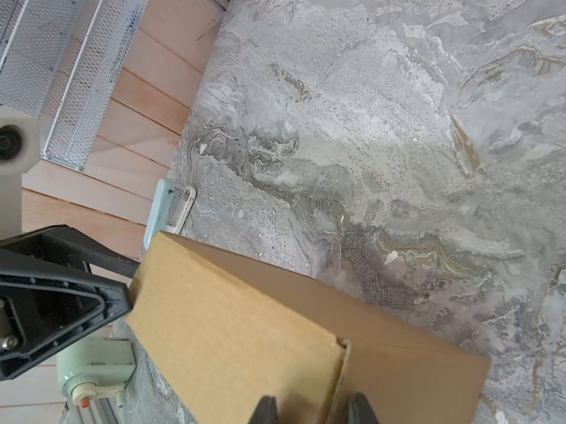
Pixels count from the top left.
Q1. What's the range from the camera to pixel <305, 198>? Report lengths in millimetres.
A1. Roughly 343 mm

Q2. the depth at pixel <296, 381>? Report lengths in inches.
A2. Roughly 3.6 in

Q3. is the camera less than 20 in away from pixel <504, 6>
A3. Yes

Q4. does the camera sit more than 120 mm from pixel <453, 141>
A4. Yes

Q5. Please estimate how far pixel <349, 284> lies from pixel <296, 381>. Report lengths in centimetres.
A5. Roughly 18.7 cm

